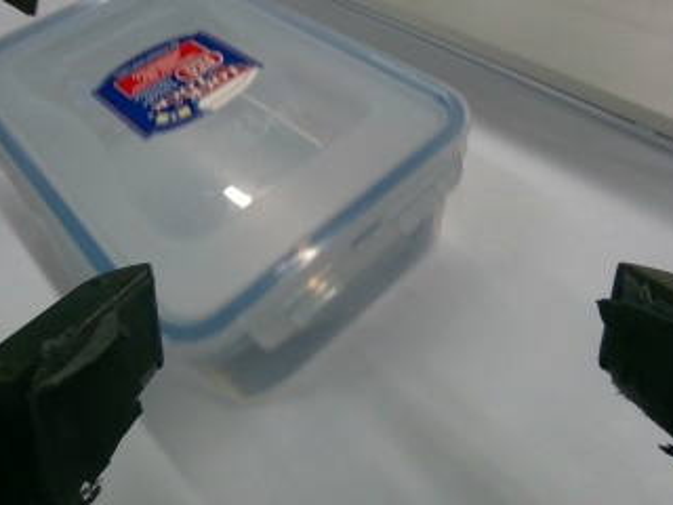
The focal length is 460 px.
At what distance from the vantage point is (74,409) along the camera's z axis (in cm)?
6.3

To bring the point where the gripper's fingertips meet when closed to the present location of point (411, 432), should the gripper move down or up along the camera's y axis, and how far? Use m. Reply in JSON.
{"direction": "down", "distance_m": 0.056}

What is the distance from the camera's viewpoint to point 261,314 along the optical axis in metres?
0.124

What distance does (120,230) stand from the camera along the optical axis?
0.139m

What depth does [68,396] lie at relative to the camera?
2.45 inches

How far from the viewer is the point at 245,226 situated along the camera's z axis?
0.135m

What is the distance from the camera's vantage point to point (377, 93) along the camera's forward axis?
0.512ft

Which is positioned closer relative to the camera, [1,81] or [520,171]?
[1,81]

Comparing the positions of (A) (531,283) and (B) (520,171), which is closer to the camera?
(A) (531,283)

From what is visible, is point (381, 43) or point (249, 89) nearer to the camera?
point (249, 89)

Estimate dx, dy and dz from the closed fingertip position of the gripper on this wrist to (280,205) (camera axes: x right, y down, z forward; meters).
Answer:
(-0.026, -0.021, 0.025)

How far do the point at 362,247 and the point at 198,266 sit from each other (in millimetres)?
48

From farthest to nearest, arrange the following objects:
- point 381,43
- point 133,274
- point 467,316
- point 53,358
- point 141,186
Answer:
point 381,43 > point 467,316 > point 141,186 > point 133,274 > point 53,358

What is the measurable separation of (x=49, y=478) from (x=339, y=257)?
8.9 centimetres

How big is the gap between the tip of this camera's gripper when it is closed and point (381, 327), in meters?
0.075

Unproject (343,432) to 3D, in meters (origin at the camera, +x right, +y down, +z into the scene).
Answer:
(0.003, 0.063, 0.161)

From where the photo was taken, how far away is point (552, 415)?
0.516 ft

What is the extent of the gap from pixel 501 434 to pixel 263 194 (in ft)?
0.371

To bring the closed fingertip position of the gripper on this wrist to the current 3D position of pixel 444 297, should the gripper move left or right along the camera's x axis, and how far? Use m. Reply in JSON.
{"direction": "right", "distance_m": 0.035}

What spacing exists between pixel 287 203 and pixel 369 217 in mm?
25

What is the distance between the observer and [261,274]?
0.409 feet

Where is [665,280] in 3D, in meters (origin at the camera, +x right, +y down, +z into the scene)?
(0.058, 0.005, 0.079)

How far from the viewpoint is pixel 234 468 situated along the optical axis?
15.8 cm

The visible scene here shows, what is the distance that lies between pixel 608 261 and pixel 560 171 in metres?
0.053

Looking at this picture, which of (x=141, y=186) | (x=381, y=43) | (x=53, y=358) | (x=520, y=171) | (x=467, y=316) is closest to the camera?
(x=53, y=358)

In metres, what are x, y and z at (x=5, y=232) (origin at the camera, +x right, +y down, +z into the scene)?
(-0.167, -0.010, 0.230)

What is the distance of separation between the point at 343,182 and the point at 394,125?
1.06 inches
